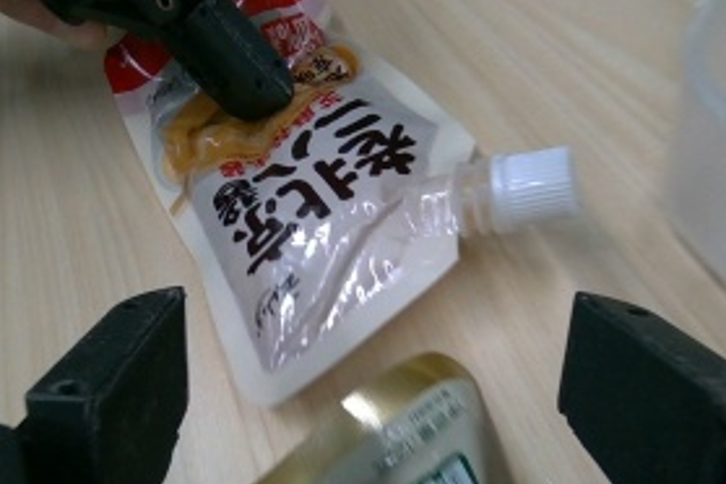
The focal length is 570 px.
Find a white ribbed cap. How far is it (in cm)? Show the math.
Position in the image: (532, 175)
Edges: (494, 195), (571, 184)
Size in the image = √((571 - 494)² + (195 - 184)²) = 78 px
Physical size ≈ 1.8 cm
Depth = focal length × physical size / size in the image = 570 × 1.8 / 78 = 13.2 cm
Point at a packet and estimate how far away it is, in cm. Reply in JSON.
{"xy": [290, 193], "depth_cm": 15.8}
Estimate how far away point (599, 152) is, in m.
0.17
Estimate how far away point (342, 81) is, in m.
0.19
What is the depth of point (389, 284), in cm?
14.6
